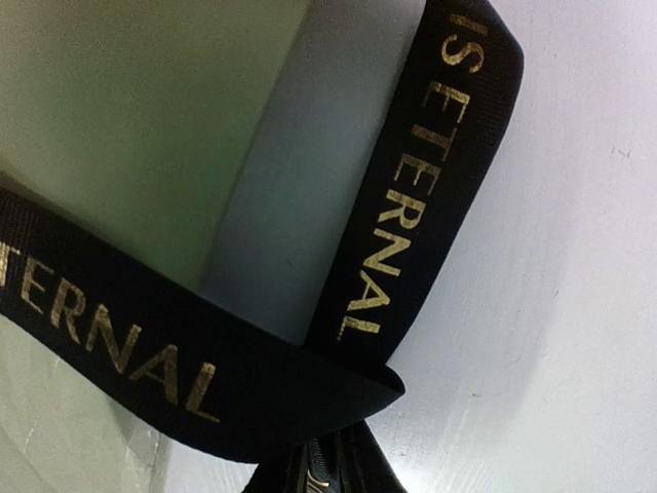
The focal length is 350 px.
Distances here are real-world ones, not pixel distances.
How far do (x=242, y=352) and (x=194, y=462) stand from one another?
68mm

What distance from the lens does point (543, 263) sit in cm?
7.5

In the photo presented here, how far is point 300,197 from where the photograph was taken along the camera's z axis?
0.274 ft

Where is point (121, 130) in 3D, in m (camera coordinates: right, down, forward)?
(-0.052, -0.030, 0.079)

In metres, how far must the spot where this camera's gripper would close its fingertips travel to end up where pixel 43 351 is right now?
0.104

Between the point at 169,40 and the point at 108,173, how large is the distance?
0.125ft

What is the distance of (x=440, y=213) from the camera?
76mm

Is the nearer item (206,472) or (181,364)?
(181,364)

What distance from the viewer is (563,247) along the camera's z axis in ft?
0.242

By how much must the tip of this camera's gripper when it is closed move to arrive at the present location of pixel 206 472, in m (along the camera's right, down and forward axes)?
(-0.044, 0.031, 0.013)

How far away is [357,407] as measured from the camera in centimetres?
7.6

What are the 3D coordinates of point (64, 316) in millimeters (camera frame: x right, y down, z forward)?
(-69, 19, 77)

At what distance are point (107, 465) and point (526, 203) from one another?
0.580 feet

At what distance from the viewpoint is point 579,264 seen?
7.5 centimetres

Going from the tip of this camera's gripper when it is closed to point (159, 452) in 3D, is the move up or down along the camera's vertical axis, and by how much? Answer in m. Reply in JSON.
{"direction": "down", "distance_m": 0.024}

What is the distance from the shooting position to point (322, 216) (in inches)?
3.30

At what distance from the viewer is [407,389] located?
8.8 cm

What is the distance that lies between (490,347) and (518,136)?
53 millimetres

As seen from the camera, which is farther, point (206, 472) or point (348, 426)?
point (206, 472)

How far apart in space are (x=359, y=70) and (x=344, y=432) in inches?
3.38

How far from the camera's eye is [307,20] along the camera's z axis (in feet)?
0.225

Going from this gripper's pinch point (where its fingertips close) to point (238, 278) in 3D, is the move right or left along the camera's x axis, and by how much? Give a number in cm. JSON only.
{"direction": "left", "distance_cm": 2.3}

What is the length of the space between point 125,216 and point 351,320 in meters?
0.065

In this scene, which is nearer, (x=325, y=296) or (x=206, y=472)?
(x=325, y=296)

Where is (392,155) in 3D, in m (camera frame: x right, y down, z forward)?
(0.016, -0.020, 0.075)
